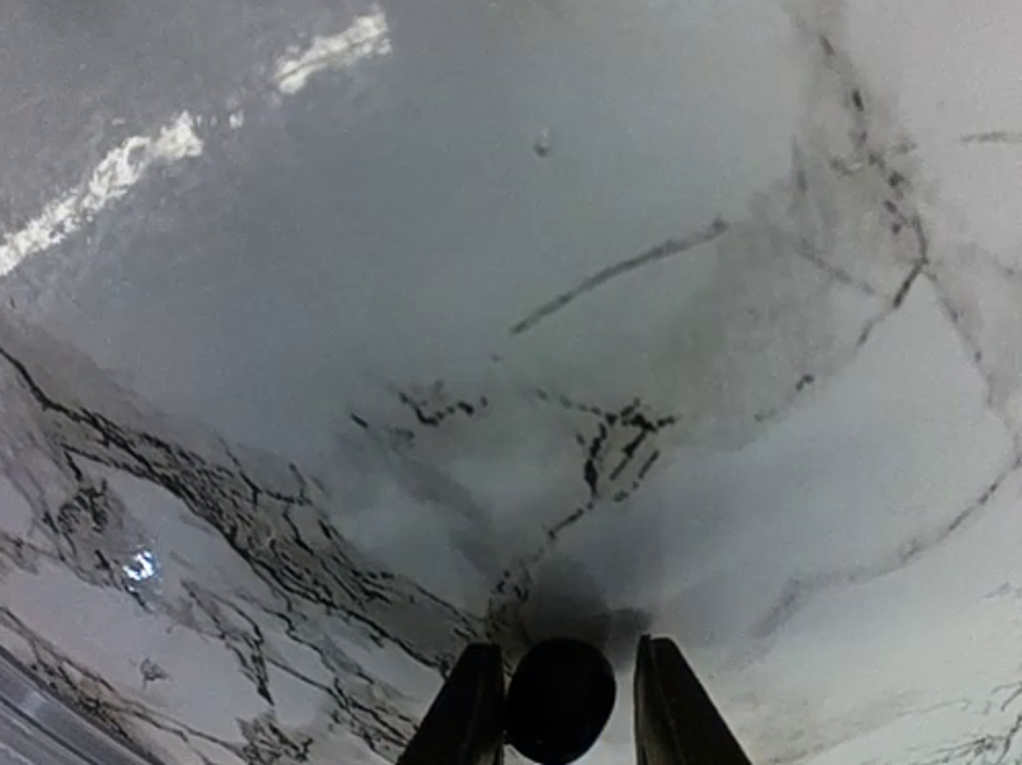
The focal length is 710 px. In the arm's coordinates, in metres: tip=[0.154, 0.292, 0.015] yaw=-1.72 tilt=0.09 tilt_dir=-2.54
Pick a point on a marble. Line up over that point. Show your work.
Marble: pixel (694, 235)
Where the gripper would land: (572, 673)
Error right in the image ≈ 0.011 m
Error up in the image ≈ 0.066 m
Image right, in the arm's axes = (cos(yaw), sin(yaw)) = (cos(-1.72), sin(-1.72)) = (-0.149, -0.989)
Image up, in the arm's axes = (-sin(yaw), cos(yaw)) = (0.989, -0.149)
Move = error right × image right + error up × image up = 0.011 × (-0.149, -0.989) + 0.066 × (0.989, -0.149) = (0.064, -0.021) m
Target = tip + move = (0.154, 0.292) + (0.064, -0.021) = (0.218, 0.271) m
Distance to move = √(0.064² + (-0.021)²) = 0.067 m
Already lined up (within 0.02 m)? 0.067 ≥ 0.02, so no
